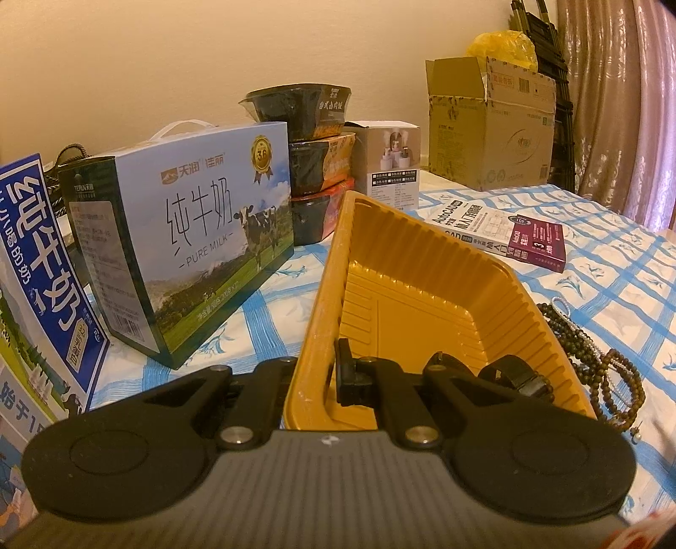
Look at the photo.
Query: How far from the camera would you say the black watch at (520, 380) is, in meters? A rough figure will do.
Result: 0.18m
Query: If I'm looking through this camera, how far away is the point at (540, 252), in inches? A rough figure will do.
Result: 17in
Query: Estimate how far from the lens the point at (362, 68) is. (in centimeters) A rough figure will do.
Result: 105cm
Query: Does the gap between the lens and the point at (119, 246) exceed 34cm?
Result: no
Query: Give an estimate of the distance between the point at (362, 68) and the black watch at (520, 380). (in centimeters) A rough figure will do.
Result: 123cm
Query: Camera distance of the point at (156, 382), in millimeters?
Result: 256mm
